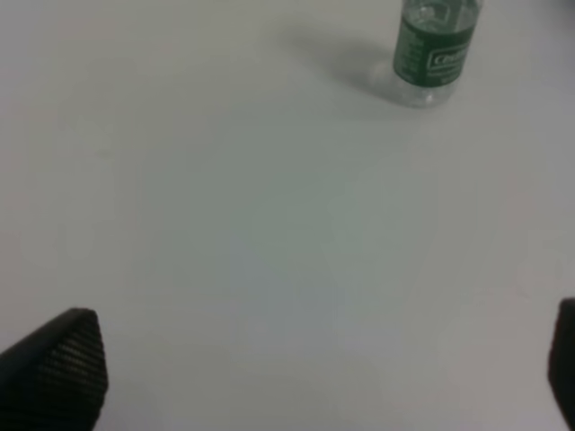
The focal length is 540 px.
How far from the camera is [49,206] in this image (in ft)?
1.330

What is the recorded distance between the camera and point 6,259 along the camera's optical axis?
375mm

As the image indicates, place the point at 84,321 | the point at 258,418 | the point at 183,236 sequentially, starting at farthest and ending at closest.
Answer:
the point at 183,236 > the point at 258,418 > the point at 84,321

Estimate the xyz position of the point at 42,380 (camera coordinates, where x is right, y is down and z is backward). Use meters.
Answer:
(-0.045, 0.029, -0.099)

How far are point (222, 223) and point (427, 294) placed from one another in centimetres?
15.2

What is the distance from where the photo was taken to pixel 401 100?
1.552 ft

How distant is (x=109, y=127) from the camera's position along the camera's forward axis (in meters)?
0.459

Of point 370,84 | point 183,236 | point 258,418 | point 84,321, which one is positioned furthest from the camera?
point 370,84

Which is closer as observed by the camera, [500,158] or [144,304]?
[144,304]

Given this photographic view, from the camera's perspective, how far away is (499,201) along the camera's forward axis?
0.412 metres

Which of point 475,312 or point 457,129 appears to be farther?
point 457,129

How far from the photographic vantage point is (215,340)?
0.339m

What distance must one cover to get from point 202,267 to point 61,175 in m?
0.144

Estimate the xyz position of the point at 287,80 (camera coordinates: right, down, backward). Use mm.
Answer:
(-5, -127, -499)

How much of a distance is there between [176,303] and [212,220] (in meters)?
0.071

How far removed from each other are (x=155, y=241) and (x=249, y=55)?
227mm

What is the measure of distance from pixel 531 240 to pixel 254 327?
206mm

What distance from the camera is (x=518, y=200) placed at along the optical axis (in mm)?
413

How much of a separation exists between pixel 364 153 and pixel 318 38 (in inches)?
6.39

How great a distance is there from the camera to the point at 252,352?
33.5cm

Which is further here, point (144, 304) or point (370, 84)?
point (370, 84)

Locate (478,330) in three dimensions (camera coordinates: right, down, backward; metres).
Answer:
(0.117, 0.071, -0.346)

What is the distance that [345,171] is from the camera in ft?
1.410
